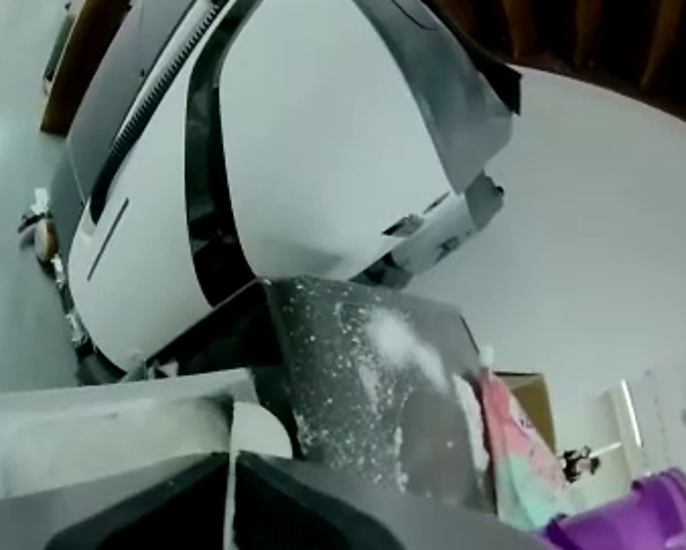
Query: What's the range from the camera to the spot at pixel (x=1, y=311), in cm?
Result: 47.8
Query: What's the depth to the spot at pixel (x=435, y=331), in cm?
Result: 36.6
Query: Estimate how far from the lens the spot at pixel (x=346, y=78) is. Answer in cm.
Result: 30.6
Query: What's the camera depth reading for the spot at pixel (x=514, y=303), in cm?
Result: 135.6
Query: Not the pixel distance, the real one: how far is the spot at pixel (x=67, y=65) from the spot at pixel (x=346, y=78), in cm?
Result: 129.1
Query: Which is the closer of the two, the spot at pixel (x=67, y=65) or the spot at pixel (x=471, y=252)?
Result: spot at pixel (x=67, y=65)
